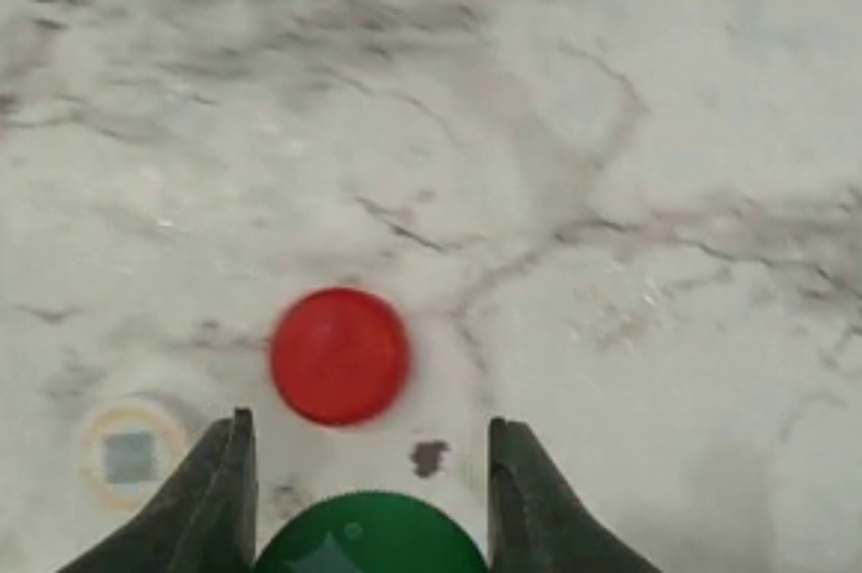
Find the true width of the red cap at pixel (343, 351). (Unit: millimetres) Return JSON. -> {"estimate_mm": 31}
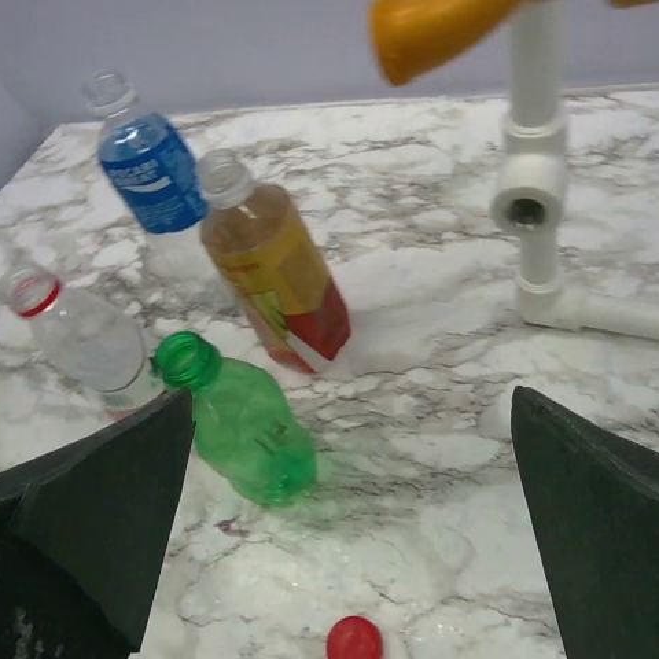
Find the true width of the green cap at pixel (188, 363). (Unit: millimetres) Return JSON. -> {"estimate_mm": 30}
